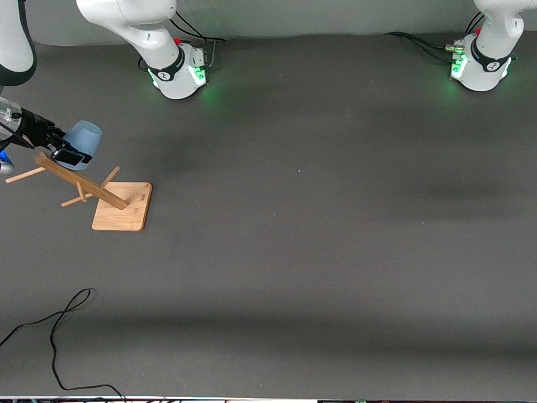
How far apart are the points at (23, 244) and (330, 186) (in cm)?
95.0
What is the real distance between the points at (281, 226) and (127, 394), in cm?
59.1
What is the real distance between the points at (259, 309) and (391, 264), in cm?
39.0
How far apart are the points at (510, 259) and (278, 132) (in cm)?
80.0
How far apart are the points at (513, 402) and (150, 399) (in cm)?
92.2
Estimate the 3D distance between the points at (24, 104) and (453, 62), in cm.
151.4
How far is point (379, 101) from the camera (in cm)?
122.7
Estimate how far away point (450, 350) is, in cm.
95.5
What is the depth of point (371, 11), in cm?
125.7
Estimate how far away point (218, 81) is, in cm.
128.4
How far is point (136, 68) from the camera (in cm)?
130.6
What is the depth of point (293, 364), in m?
0.959
